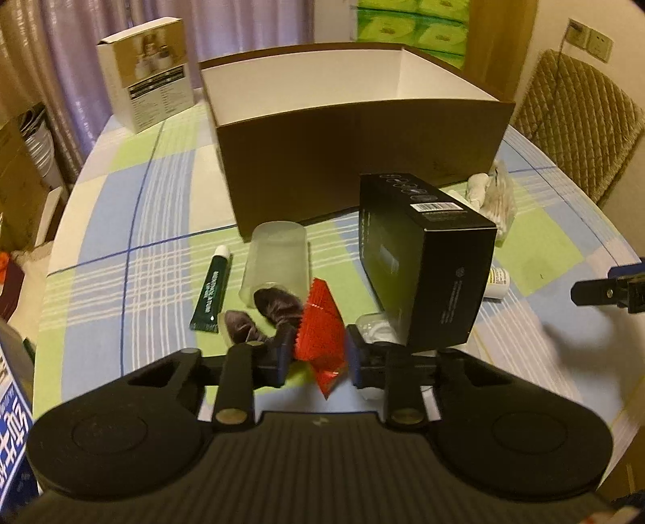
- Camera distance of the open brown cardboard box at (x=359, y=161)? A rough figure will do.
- 27 centimeters
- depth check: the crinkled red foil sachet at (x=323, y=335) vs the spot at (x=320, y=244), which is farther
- the spot at (x=320, y=244)
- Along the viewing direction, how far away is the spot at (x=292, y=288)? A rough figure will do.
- 24 centimeters
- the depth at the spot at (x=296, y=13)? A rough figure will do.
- 104 centimeters
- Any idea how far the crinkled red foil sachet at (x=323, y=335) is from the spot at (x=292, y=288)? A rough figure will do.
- 10 centimeters
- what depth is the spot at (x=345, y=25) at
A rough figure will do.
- 88 centimeters
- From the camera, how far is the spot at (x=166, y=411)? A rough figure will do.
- 6 centimeters
